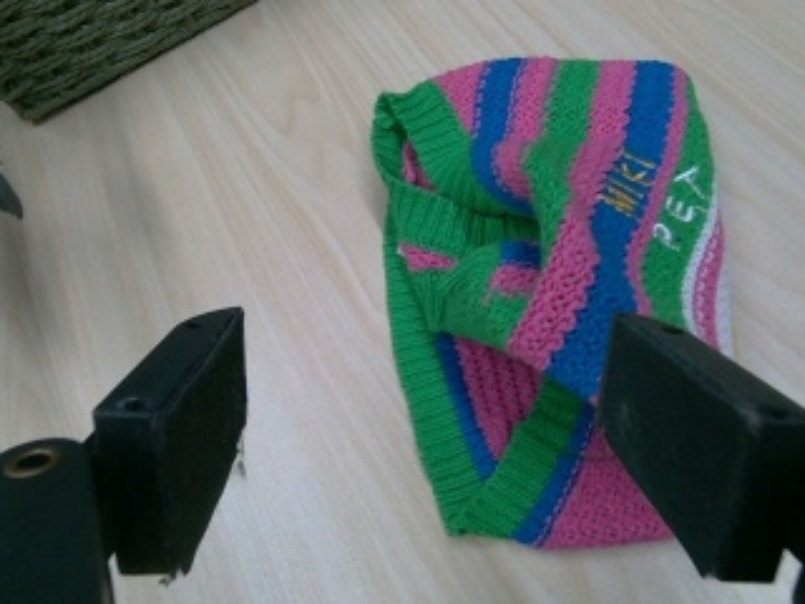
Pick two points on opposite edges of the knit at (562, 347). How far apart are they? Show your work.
True span ≈ 18.6 cm
Opposite edges: (535, 59), (581, 545)
Span in the image = √((581 − 535)² + (545 − 59)²) = 488 px
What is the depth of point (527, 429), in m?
0.18
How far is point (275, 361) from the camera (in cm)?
22.9
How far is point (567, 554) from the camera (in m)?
0.18
